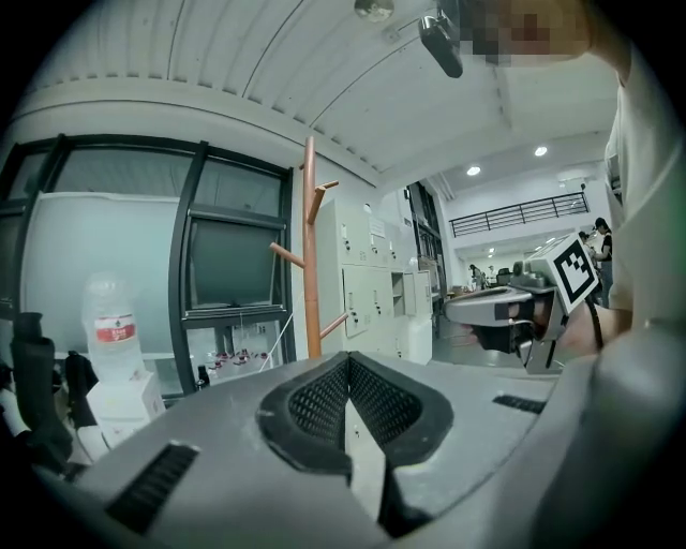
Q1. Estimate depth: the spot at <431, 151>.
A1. 1.66 meters

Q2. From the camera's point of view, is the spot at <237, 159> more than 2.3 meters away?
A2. no

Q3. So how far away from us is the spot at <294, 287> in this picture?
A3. 1.42 meters

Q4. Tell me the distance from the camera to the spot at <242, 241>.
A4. 1.35 meters

